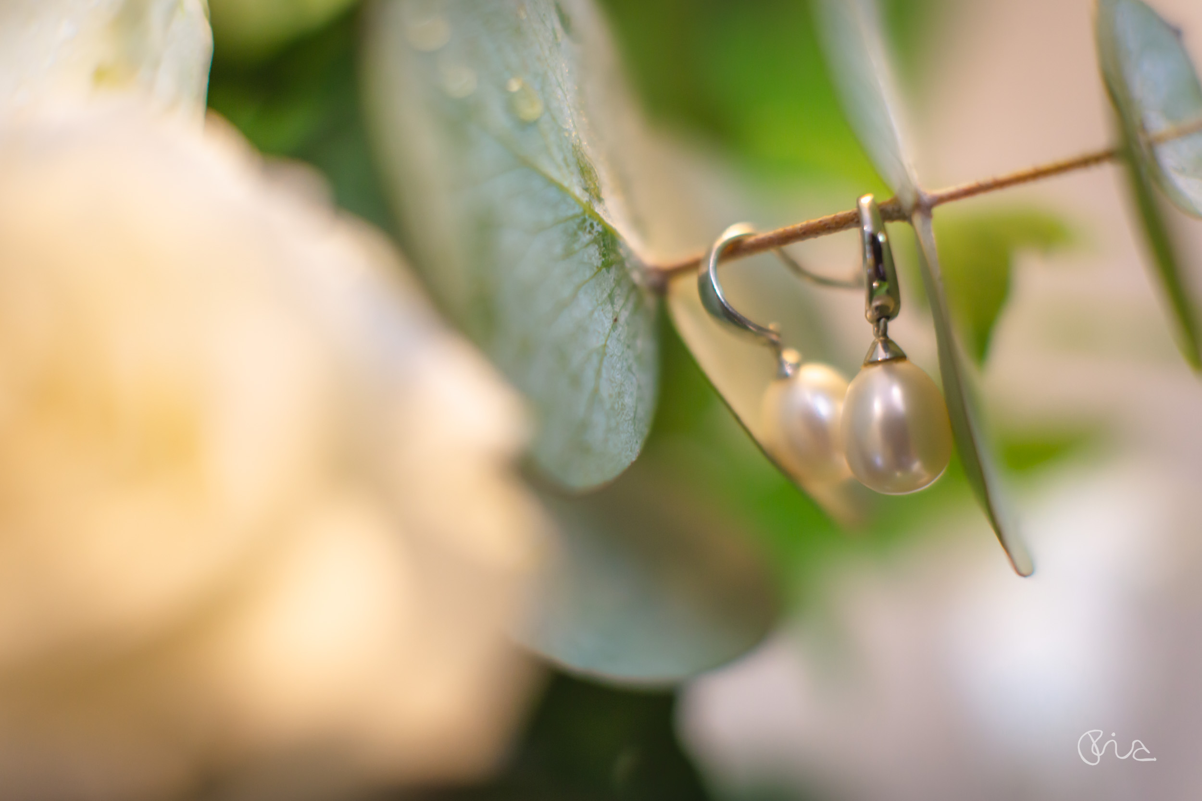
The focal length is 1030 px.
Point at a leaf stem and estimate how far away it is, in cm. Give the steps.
Pixel: (885, 207)
Edges: (650, 275), (1177, 135)
Span in the image = √((1177 − 650)² + (275 − 135)²) = 545 px
True span ≈ 4.1 cm
Distance = focal length × true span ÷ span in the image = 1030 × 4.1 ÷ 545 = 7.7 cm
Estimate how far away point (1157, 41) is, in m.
0.080
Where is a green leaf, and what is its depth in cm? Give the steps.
Pixel: (967, 402)
Edges: (916, 215), (1017, 572)
Span in the image = √((1017 − 916)² + (572 − 215)²) = 371 px
True span ≈ 2.5 cm
Distance = focal length × true span ÷ span in the image = 1030 × 2.5 ÷ 371 = 6.9 cm
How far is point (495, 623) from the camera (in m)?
0.115
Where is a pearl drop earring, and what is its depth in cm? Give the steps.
Pixel: (892, 389)
Edges: (868, 195), (902, 492)
Span in the image = √((902 − 868)² + (492 − 195)²) = 299 px
True span ≈ 2.2 cm
Distance = focal length × true span ÷ span in the image = 1030 × 2.2 ÷ 299 = 7.6 cm
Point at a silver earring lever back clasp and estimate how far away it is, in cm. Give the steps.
Pixel: (879, 281)
Edges: (870, 195), (886, 361)
Span in the image = √((886 − 870)² + (361 − 195)²) = 167 px
True span ≈ 1.2 cm
Distance = focal length × true span ÷ span in the image = 1030 × 1.2 ÷ 167 = 7.4 cm
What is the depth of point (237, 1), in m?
0.114
